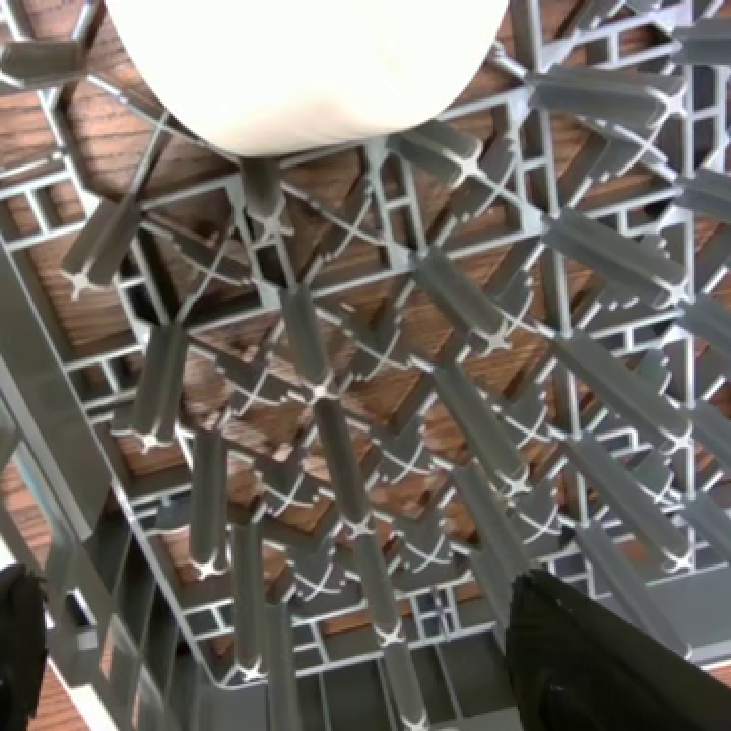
The up/down offset of the white bowl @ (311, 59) from the tool axis, in the gripper frame, is 7.1 cm up.
The along-axis distance from the fingertips to the white bowl works out to 7.1 cm.
The arm's lateral step to align the jaws with the white bowl is 0.7 cm right.
